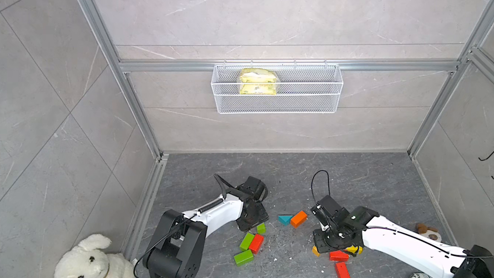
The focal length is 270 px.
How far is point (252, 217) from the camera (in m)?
0.82
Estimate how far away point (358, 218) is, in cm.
60.0
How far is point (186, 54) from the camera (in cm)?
92.2
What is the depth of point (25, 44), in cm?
60.5
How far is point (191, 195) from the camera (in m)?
1.09
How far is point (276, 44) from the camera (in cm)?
89.2
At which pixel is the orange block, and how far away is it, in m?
(299, 218), 0.981 m
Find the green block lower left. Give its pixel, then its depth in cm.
(240, 259), 88.7 cm
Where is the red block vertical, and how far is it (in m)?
(343, 274), 0.869 m
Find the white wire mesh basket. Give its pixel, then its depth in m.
(299, 91), 0.901 m
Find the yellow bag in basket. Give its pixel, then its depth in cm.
(253, 81), 89.2 cm
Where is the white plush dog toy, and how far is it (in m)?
(86, 272), 0.712 m
